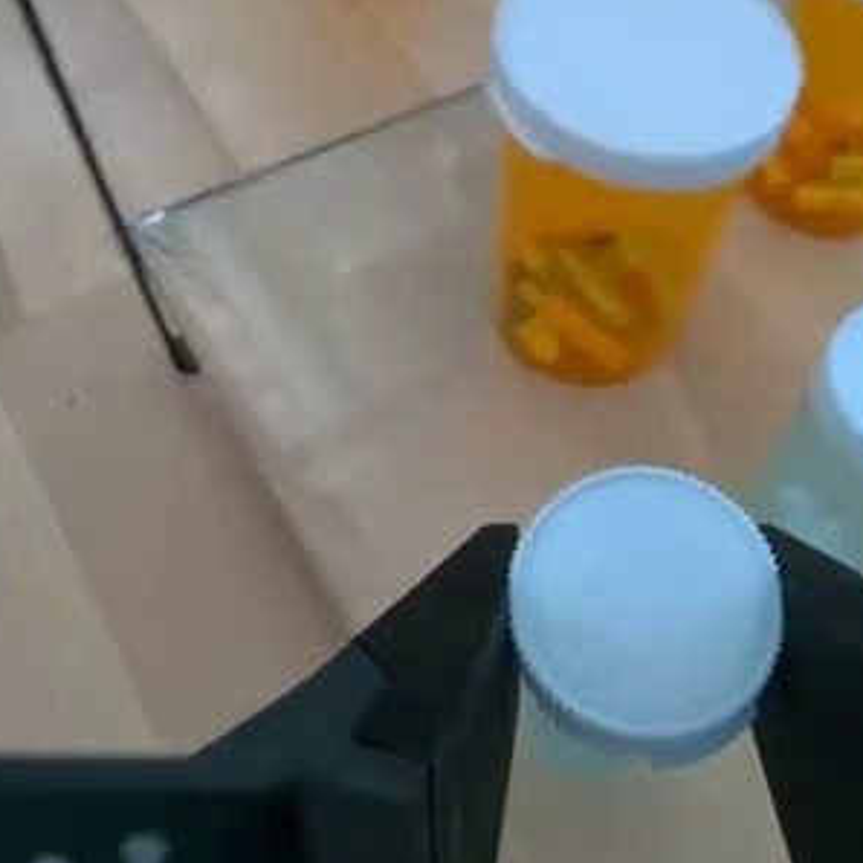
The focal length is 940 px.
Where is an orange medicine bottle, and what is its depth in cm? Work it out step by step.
Location: (641, 44)
Opposite edges: (505, 160), (760, 160)
Apparent span = 760 − 505 = 255 px
Real span ≈ 3.8 cm
Depth = focal length × real span / apparent span = 940 × 3.8 / 255 = 14.0 cm
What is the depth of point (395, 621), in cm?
8.0
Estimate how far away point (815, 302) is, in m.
0.199
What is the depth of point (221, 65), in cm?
28.0
